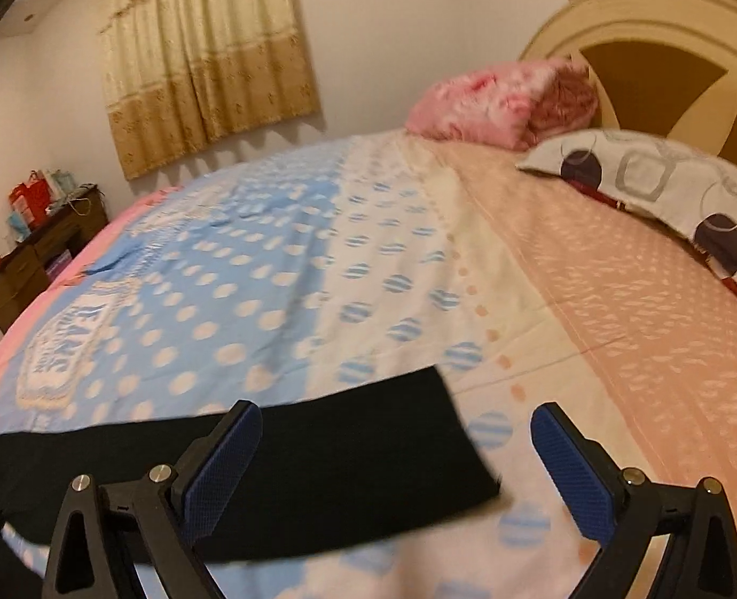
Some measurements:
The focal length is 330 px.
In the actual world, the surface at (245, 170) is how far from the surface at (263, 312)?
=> around 92.1 cm
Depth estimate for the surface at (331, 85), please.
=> around 170.2 cm
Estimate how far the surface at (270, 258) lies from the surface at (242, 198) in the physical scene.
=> around 40.1 cm
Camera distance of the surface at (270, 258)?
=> around 44.2 cm
